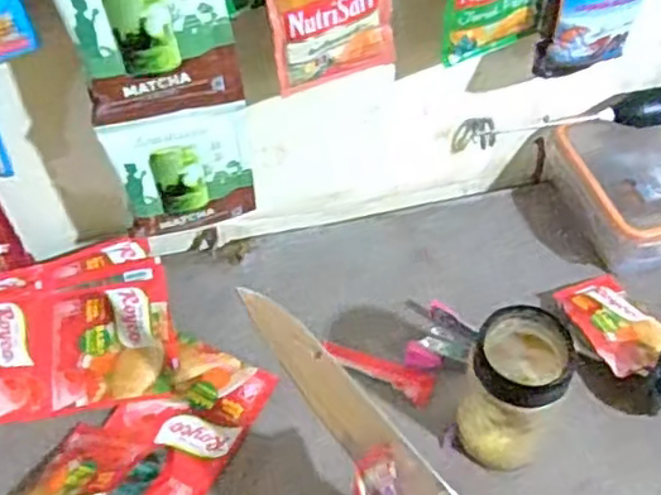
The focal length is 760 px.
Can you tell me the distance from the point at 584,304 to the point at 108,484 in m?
0.324

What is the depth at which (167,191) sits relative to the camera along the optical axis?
461mm

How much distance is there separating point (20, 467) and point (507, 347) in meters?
0.302

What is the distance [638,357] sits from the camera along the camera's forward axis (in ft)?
1.605

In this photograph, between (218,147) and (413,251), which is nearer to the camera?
(218,147)

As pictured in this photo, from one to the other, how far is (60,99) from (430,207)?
0.282 metres

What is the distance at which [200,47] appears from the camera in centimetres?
39.6

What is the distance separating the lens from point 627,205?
1.754ft

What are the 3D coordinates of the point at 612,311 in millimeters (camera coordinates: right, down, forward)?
(196, 44, 520)

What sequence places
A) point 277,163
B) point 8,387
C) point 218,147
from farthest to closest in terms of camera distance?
point 277,163
point 8,387
point 218,147

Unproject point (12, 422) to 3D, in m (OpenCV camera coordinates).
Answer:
(-0.196, 0.107, 0.492)

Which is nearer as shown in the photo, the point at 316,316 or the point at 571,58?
the point at 571,58

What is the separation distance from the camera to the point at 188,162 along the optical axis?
1.485 ft

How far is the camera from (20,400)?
497 mm

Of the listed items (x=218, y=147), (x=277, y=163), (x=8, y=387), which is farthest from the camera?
(x=277, y=163)

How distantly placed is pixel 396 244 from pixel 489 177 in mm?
111

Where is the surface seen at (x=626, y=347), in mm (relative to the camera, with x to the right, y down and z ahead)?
(195, 66, 496)

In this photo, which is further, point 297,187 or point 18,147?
point 297,187

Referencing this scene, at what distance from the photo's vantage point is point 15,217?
52.5 centimetres

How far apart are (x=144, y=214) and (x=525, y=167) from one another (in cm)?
32.5

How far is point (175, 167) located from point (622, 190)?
12.46 inches

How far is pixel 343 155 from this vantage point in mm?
559

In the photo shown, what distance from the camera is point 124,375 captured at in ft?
1.647
